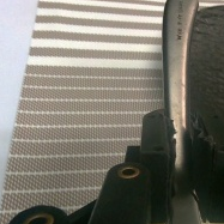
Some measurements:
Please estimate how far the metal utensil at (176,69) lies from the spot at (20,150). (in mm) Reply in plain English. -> A straight line from the metal utensil at (176,69) to the spot at (20,150) would be 139 millimeters long.
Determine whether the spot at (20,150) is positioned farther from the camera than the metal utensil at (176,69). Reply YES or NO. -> YES.
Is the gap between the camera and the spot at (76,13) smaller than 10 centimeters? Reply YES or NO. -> NO.
